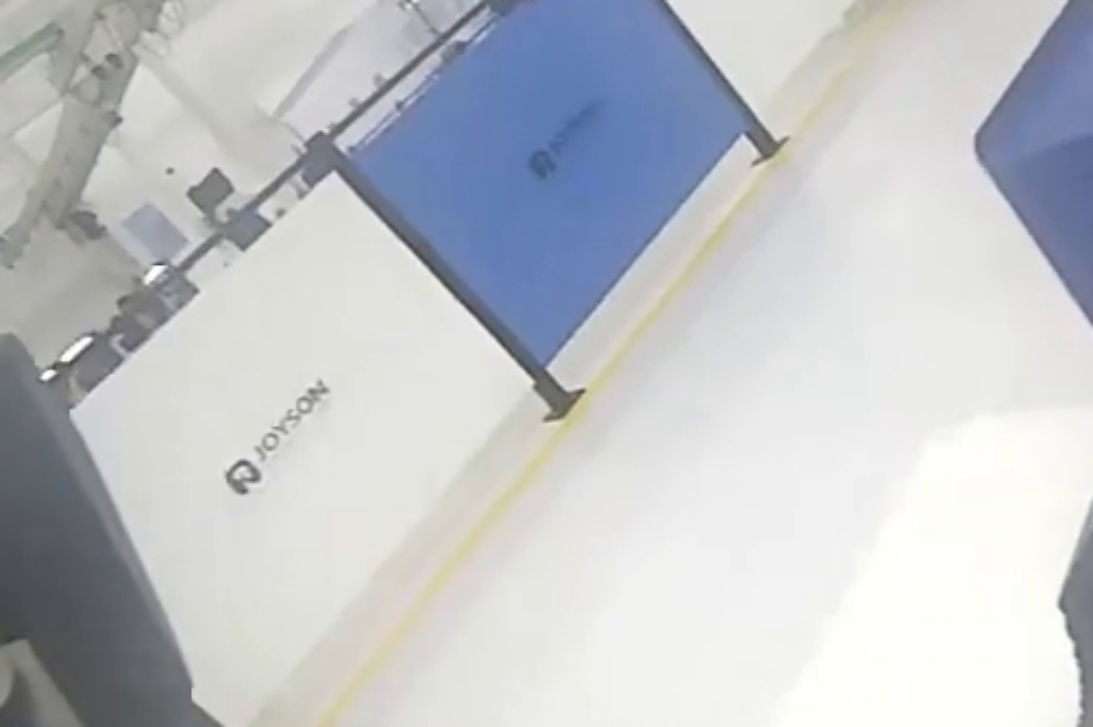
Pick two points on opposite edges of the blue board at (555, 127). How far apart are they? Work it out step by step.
True size ~ 79.7 cm
Edge pixels: (475, 43), (657, 233)
Size in pixels = sqrt((657 - 475)**2 + (233 - 43)**2) = 263 px
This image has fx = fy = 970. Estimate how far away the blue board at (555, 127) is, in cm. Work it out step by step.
Distance = focal length * true size / size in pixels = 970 * 79.7 / 263 = 294.0 cm
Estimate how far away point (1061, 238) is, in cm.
64.7
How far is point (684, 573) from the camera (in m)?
1.90
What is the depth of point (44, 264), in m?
4.09
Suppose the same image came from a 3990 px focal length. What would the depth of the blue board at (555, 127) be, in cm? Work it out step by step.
Distance = focal length * true size / size in pixels = 3990 * 79.7 / 263 = 1209.1 cm
